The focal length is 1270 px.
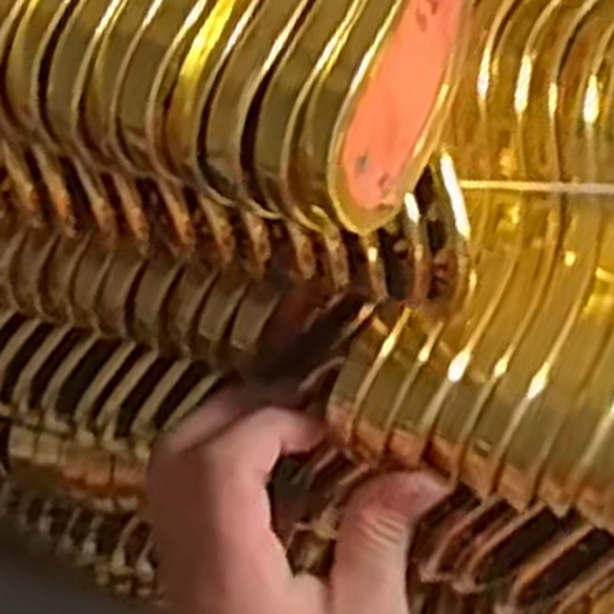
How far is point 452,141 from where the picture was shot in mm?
467

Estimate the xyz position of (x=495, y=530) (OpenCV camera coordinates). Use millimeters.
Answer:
(66, 78, 464)

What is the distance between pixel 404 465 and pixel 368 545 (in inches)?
1.13

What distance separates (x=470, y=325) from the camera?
0.414m

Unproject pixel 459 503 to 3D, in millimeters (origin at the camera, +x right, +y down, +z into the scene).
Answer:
(54, 69, 467)

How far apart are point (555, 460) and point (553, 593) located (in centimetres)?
8.2

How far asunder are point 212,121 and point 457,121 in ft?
0.544

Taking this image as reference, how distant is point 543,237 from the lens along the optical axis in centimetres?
44.1

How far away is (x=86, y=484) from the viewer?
575 mm

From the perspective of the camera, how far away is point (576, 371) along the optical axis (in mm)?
400

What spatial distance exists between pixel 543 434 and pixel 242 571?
0.334ft

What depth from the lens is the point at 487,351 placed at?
1.343 feet

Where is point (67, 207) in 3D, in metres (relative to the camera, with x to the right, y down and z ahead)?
(-0.076, -0.031, 0.398)

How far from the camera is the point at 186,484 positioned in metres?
0.418

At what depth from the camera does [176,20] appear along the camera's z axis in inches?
13.01

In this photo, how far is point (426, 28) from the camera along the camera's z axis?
0.348 m
